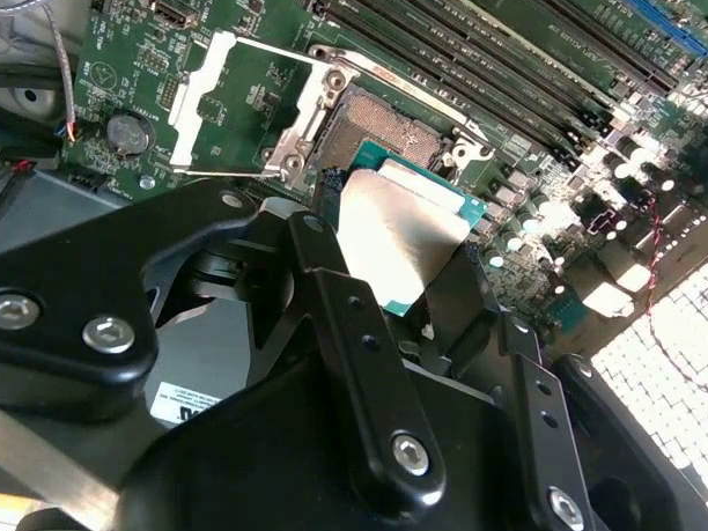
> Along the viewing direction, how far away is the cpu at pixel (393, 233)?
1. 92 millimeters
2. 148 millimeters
2
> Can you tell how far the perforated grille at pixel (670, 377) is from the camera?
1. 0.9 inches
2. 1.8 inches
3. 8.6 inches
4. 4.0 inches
3
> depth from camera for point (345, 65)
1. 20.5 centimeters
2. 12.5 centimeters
1
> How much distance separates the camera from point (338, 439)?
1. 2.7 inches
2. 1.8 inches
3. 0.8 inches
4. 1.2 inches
1
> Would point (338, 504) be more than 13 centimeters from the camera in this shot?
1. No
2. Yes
1
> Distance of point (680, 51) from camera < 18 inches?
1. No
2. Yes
2
